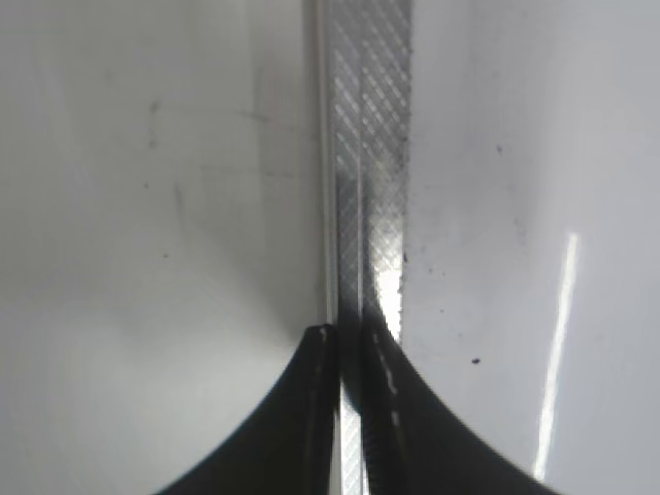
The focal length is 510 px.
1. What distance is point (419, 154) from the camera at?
about 11 cm
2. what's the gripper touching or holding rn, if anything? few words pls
Seems to be a shiny silver strip
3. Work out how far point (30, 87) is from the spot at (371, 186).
about 7 cm
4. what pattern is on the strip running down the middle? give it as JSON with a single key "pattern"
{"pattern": "diagonal crosshatch"}
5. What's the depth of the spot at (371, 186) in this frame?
about 11 cm
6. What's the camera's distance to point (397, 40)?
about 10 cm
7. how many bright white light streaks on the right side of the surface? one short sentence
There is one bright white streak on the right.
